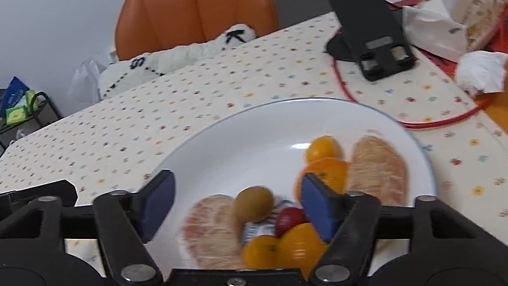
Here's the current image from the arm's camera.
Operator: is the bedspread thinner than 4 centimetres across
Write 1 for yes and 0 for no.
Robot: not in the image
Operator: For a two-finger grasp, how wide is the brownish-green kiwi?
Robot: around 2.9 centimetres
Operator: Give a pixel on a crumpled tissue, and its distance along the optical axis in cm.
Robot: (482, 72), 21.9 centimetres
Operator: Where in the image do you see a small red fruit, and how far from the camera (in cm)?
Robot: (290, 218), 19.0 centimetres
